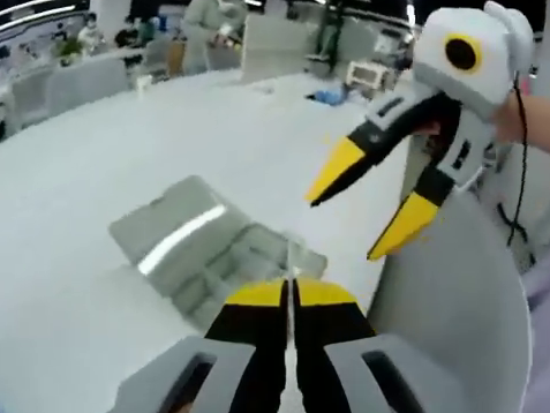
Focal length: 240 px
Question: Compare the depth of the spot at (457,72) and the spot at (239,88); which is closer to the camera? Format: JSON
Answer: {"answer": "spot at (457,72)"}

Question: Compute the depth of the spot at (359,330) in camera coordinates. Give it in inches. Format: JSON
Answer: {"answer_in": 2.7}

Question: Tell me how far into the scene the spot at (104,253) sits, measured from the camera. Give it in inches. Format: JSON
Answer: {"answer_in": 12.1}

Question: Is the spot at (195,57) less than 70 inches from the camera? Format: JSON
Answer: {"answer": true}

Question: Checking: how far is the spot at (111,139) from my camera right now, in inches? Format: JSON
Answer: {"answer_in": 22.4}

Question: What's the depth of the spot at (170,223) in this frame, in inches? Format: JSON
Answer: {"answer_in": 12.1}

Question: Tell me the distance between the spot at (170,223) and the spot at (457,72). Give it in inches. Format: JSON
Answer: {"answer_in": 13.5}

